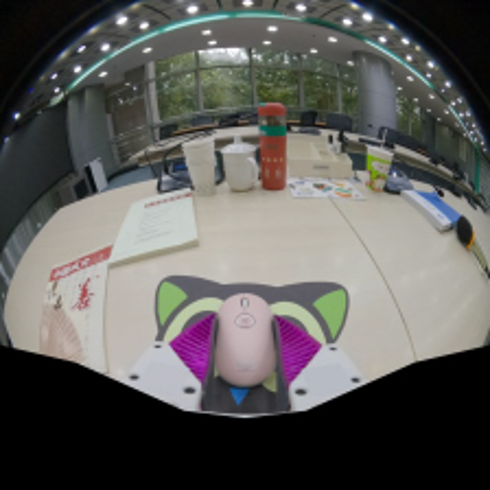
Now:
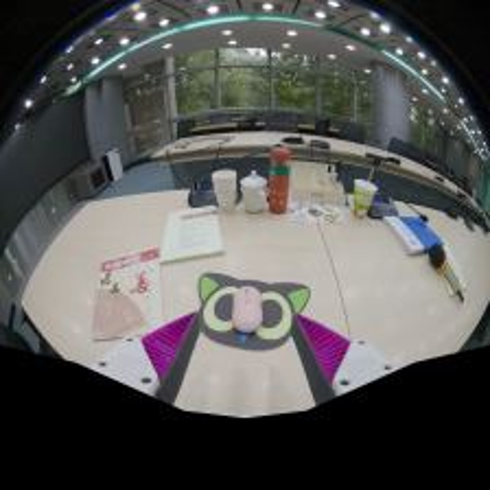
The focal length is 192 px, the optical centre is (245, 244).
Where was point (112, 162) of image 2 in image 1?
[95, 171]
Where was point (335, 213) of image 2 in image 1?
[347, 187]
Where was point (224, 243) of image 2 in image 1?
[198, 231]
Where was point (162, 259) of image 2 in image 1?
[112, 259]
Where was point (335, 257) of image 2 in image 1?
[366, 237]
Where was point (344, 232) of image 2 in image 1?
[366, 208]
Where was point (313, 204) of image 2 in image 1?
[318, 179]
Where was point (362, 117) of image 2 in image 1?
[346, 112]
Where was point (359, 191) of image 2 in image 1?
[375, 156]
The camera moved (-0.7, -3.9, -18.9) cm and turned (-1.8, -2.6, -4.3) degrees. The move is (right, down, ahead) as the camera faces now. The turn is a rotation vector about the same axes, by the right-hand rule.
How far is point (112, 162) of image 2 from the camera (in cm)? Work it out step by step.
In image 1: (95, 171)
Lens distortion: too large to triangulate
Depth ≈ 304.4 cm
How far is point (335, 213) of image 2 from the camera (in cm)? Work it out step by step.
In image 1: (347, 187)
Lens distortion: too large to triangulate
Depth ≈ 64.8 cm
